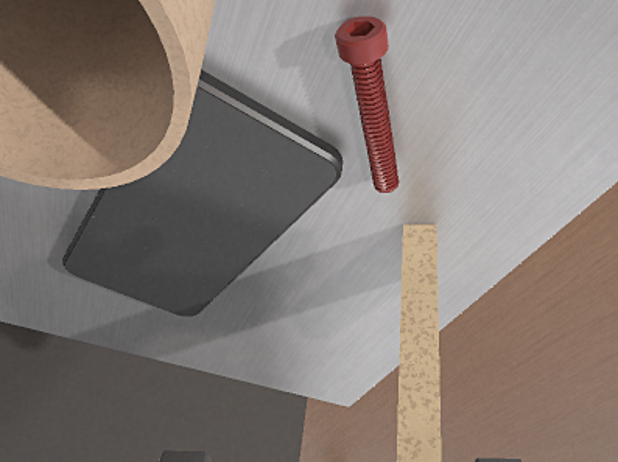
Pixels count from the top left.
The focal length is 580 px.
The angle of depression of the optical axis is 39°.
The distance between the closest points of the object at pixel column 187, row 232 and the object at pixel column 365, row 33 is 0.4 inches.
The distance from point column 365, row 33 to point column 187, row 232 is 4.9 inches.
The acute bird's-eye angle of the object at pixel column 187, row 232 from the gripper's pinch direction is 56°.
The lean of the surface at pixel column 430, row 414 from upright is 0°.
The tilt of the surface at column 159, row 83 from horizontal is 84°.
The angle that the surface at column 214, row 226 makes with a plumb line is 90°.
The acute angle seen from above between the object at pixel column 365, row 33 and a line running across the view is 77°.
